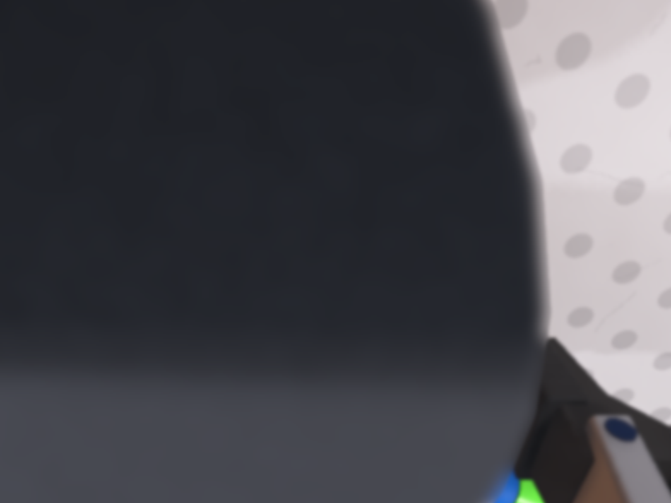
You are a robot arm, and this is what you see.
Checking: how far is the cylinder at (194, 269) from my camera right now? ~0.8 cm
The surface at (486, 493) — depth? ~1.1 cm
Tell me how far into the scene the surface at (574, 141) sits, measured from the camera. ~9.4 cm
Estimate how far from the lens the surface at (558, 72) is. ~8.8 cm
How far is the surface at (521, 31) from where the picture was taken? ~8.4 cm
